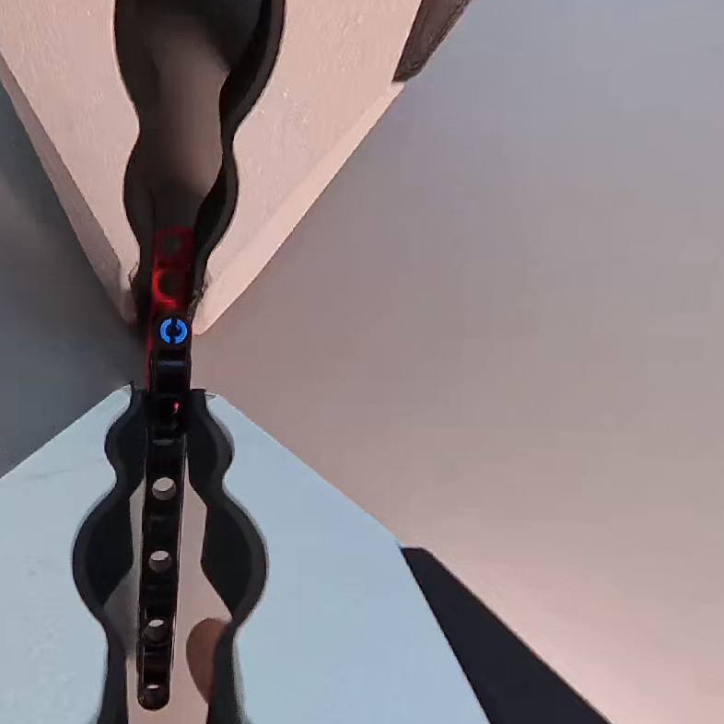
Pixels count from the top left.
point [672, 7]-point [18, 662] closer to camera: point [18, 662]
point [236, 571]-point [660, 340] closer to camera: point [236, 571]
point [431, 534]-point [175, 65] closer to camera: point [175, 65]
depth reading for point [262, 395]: 17.2 cm
